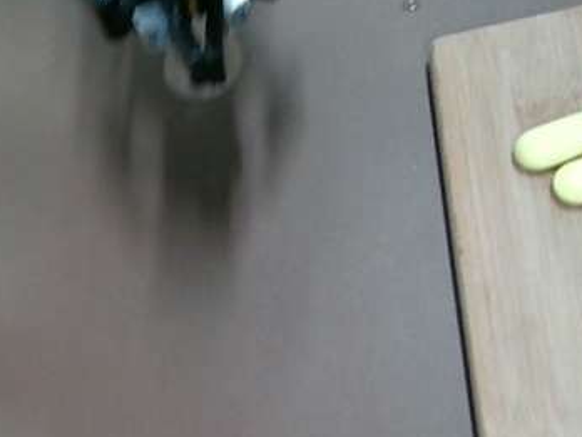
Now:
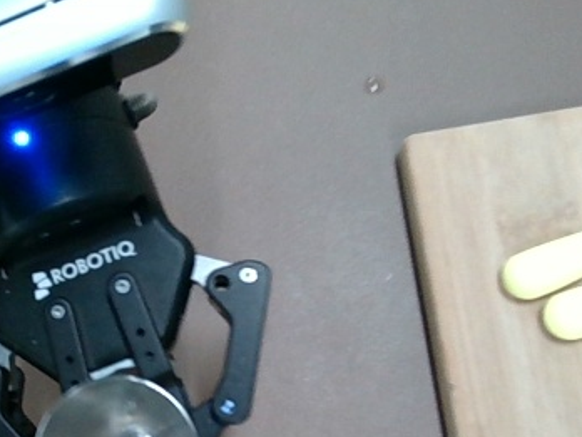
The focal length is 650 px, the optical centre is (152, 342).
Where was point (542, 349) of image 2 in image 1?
[553, 215]
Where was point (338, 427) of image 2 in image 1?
[357, 296]
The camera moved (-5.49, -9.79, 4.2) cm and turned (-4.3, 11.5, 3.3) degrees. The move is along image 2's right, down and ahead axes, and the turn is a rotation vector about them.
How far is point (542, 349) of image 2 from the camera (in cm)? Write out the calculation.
Same point in image 1: (553, 215)
Lens distortion: small
With the camera's turn undone = (553, 215) rotated by (4.3, -11.5, -3.3) degrees = (388, 160)
Shift in y = 160 − 349 = -189 px
Pixels from centre = 160 − 342 = -182 px
Depth = (focal length × move down − pixels from centre × move ahead) ÷ shift = (650 × (-9.79) − (-182) × 4.2) ÷ (-189) = (-6363.5 − (-764.4)) ÷ (-189) = -5599.1 ÷ (-189) = 29.6 cm
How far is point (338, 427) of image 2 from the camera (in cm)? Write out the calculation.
Same point in image 1: (357, 296)
Lens distortion: small
With the camera's turn undone = (357, 296) rotated by (4.3, -11.5, -3.3) degrees = (217, 242)
Shift in y = 242 − 427 = -185 px
Pixels from centre = 242 − 342 = -100 px
Depth = (focal length × move down − pixels from centre × move ahead) ÷ shift = (650 × (-9.79) − (-100) × 4.2) ÷ (-185) = (-6363.5 − (-420)) ÷ (-185) = -5943.5 ÷ (-185) = 32.1 cm
